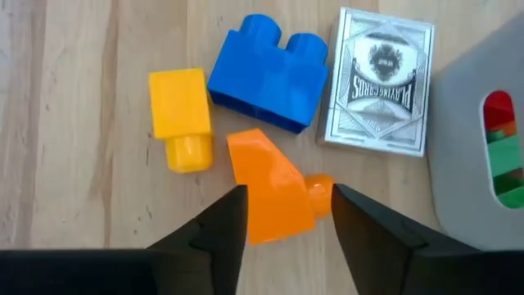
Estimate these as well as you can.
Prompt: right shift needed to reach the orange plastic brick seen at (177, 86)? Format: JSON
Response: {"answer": false}

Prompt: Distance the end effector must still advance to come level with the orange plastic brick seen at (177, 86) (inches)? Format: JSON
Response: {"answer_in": 2.2}

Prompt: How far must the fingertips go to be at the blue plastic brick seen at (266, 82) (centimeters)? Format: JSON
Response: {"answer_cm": 7.2}

